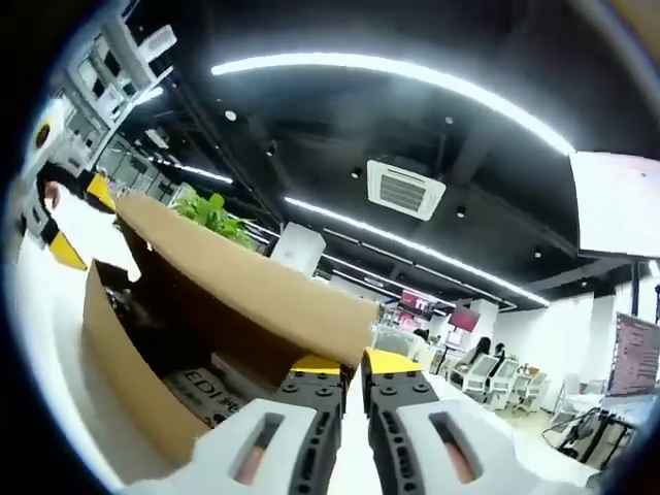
**does the surface at <417, 110> exceed 90 cm in distance from the camera
Return a boolean.**
true

**camera-to-surface at <507, 271> minus camera-to-surface at <456, 116> (centimetres)?**
175 cm

**Does the surface at <387, 113> fall at a range of less than 340 cm from the camera? Return a boolean.**
true

**Depth estimate for the surface at <447, 367>, please. Answer in centimetres.**
274 cm

